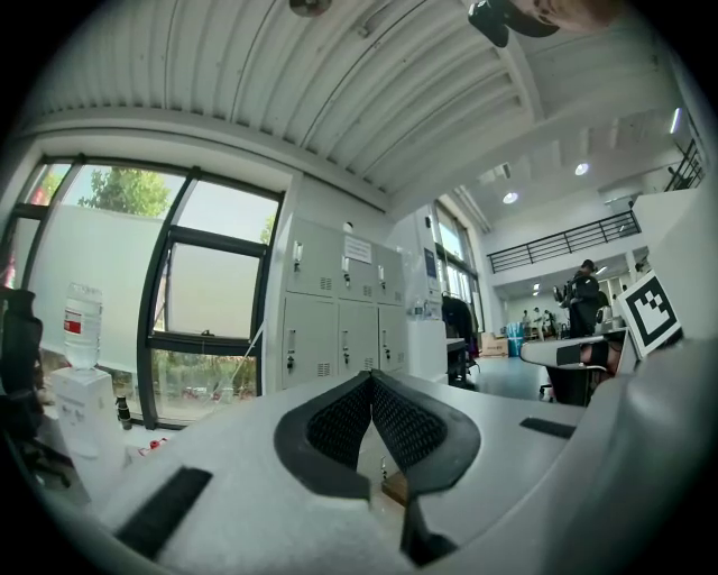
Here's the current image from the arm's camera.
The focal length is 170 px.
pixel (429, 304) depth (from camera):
1.47 m
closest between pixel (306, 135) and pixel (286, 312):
Pixel (286, 312)
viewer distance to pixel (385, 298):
1.17 m
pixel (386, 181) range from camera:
1.84 m
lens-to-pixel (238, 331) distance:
1.24 m
